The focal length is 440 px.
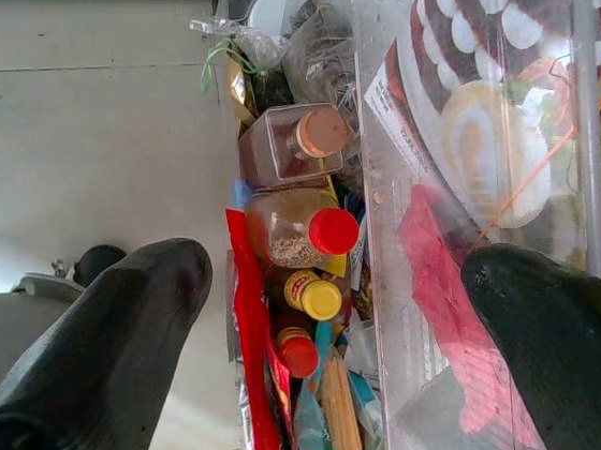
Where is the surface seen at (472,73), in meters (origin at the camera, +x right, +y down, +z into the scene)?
(0.046, -0.040, 0.113)

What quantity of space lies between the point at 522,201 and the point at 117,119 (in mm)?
601

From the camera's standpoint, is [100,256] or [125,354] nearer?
[125,354]

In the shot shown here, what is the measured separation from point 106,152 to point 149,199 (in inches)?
3.39

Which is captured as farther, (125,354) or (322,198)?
(322,198)

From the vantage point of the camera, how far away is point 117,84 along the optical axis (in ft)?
1.958

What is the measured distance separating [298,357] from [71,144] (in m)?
0.436

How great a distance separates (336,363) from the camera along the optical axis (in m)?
0.435

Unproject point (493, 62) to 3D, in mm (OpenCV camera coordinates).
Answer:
(48, -41, 106)

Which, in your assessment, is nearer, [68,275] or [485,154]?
[485,154]

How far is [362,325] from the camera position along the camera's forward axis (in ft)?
1.492

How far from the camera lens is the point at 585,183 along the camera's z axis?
0.092 m

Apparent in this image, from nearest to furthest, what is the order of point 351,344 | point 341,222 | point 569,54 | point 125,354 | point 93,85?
point 125,354
point 569,54
point 341,222
point 351,344
point 93,85

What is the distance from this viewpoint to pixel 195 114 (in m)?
0.632

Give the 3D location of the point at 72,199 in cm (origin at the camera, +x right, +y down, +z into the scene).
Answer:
(-31.2, -3.4, 59.3)

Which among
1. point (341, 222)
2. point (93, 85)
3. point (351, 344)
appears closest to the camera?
point (341, 222)

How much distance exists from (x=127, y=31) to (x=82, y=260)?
324mm

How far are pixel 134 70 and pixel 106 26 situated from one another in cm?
6.6

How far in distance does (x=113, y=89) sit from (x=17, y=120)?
0.413ft

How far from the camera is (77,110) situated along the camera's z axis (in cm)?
58.4

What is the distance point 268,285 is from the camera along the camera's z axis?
17.28 inches

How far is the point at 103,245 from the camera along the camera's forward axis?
610 mm

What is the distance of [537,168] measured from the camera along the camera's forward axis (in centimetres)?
9.9
